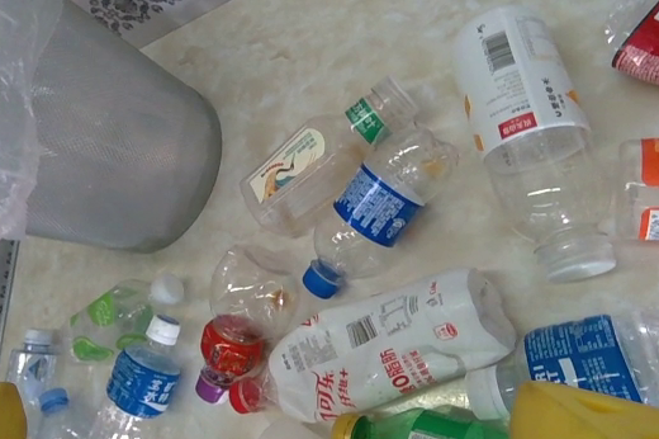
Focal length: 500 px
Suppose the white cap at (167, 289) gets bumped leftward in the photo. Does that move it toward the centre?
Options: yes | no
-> no
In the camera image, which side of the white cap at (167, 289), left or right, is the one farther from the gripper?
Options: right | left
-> left
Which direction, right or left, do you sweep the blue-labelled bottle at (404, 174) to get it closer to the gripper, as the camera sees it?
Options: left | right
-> left
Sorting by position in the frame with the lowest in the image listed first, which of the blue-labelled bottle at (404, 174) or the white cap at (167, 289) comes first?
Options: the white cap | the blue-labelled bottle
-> the white cap
